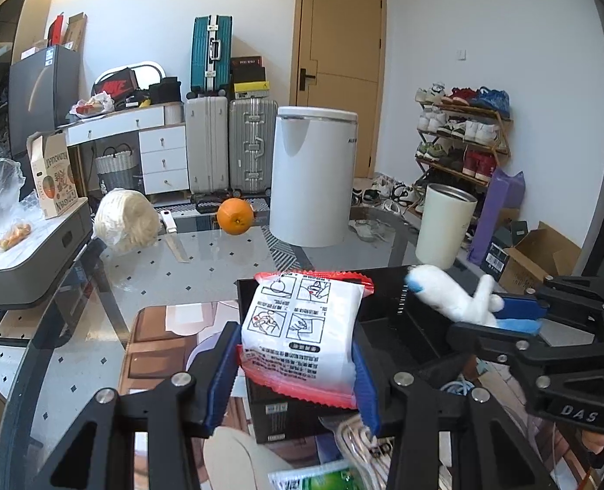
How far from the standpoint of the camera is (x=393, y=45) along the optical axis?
76.62 inches

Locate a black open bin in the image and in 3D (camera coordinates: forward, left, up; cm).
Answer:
(387, 317), at (27.9, -9.5, -8.0)

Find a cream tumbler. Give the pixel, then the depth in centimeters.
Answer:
(446, 226), 35.7 centimeters

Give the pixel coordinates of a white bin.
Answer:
[312, 173]

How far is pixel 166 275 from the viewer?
34.1 centimetres

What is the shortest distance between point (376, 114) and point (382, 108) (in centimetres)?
8.4

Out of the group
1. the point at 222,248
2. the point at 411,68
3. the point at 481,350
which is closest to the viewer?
the point at 481,350

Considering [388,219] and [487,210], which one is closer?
[388,219]

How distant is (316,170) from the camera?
39.4 cm

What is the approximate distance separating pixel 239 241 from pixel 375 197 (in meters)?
1.598

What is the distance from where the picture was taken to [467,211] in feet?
1.100

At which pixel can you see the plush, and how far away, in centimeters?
[452,296], 14.3 centimeters

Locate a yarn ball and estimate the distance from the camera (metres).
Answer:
(125,226), 0.351 metres

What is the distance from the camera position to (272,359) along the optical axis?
100mm

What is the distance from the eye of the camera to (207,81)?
150.1 cm

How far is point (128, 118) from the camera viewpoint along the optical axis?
55.11 inches

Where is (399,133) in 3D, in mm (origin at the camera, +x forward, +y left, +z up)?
(2214, -900, 1042)

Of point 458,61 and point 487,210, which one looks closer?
point 487,210

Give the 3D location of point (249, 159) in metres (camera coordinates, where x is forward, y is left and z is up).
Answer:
(1.827, 0.373, 0.615)

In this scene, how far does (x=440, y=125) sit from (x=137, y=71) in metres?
2.297

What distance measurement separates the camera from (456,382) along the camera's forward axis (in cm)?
18.0

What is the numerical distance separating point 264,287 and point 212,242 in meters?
0.341
